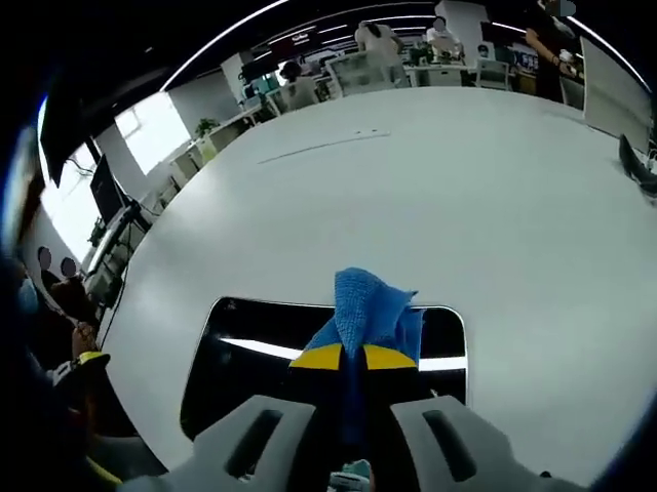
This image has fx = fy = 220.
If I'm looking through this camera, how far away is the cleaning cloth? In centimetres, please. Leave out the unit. 11
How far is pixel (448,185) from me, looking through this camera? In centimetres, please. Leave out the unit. 23
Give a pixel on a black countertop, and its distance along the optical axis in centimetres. No black countertop visible.
